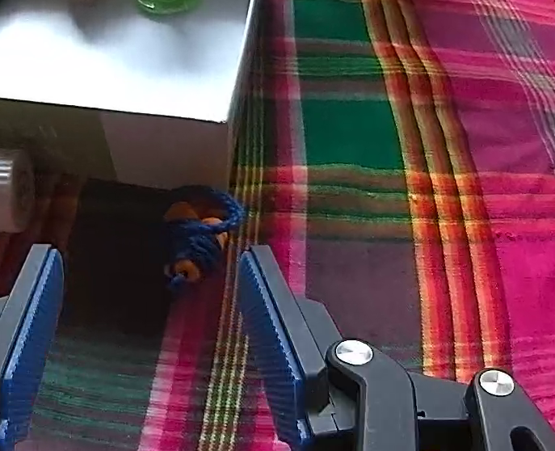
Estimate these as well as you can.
Give the depth of the surface at column 146, row 371 relative to the camera. Measure in inches. Round it. Digits only.
5
How much farther away does the surface at column 316, row 59 sit than the surface at column 168, row 246, in inches? Round it. Digits only.
3
I want to know how far the surface at column 38, row 56 is from the camera. Measure in inches. Round it. Digits only.
8
Estimate the distance from the camera to the surface at column 397, row 276. Measure in inches. Round it. Digits only.
6
Compare the depth of the surface at column 25, row 91 and the surface at column 376, row 362. Which is farther?
surface at column 25, row 91
